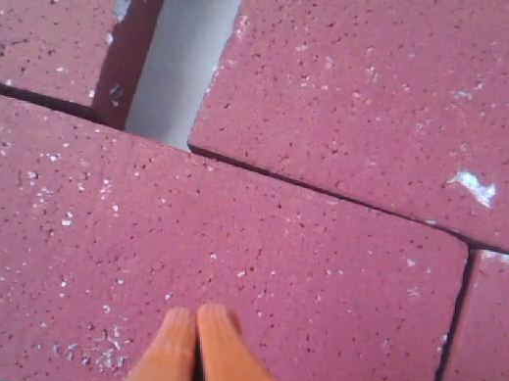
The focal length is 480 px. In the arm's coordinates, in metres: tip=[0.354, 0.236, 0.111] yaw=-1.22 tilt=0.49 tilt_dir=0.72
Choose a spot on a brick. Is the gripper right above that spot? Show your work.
Brick: at (376, 103)
Where the gripper would land: (232, 313)
Gap right in the image ≈ 0.058 m
Gap up in the image ≈ 0.088 m
Image right, in the arm's axes = (cos(yaw), sin(yaw)) = (cos(-1.22), sin(-1.22)) = (0.344, -0.939)
Image up, in the arm's axes = (-sin(yaw), cos(yaw)) = (0.939, 0.344)
Move = gap right × image right + gap up × image up = 0.058 × (0.344, -0.939) + 0.088 × (0.939, 0.344) = (0.103, -0.024) m
Goal = tip + move = (0.354, 0.236) + (0.103, -0.024) = (0.457, 0.212) m
Length of the move = √(0.103² + (-0.024)²) = 0.106 m
Lined up (within 0.02 m)? 0.106 ≥ 0.02, so no
